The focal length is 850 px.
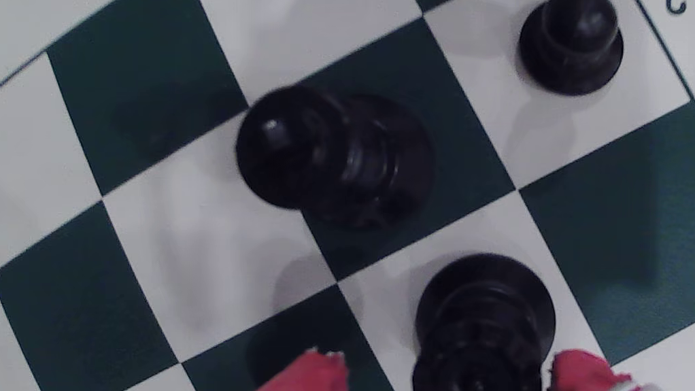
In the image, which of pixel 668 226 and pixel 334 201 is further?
pixel 668 226

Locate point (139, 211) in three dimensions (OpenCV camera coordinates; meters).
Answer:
(-0.042, 0.003, 0.163)

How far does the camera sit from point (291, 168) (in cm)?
10.0

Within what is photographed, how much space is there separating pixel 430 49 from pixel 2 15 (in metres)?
0.100

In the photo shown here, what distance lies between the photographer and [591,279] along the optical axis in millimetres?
145

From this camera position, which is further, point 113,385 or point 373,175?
point 113,385

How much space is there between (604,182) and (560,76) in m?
0.021

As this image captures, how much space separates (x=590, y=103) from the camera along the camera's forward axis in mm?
146

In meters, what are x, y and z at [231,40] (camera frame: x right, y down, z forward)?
(-0.023, -0.030, 0.160)

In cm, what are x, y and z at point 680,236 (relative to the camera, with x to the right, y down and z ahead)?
(5.9, 0.7, 14.2)

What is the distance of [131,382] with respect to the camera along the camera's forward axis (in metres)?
0.163

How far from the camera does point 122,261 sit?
0.537 ft

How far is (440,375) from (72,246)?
0.318 feet

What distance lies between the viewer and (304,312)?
0.156 meters

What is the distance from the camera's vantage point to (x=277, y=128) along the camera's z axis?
3.76 inches

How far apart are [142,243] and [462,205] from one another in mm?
64

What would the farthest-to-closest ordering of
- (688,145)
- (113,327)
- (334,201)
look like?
(113,327), (688,145), (334,201)

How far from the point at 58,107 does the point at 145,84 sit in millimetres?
22

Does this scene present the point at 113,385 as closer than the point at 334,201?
No

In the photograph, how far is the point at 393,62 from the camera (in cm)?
15.3

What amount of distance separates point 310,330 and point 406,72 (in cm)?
5.1

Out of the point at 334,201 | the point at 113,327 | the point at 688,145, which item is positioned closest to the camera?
the point at 334,201

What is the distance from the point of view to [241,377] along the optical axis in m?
0.158
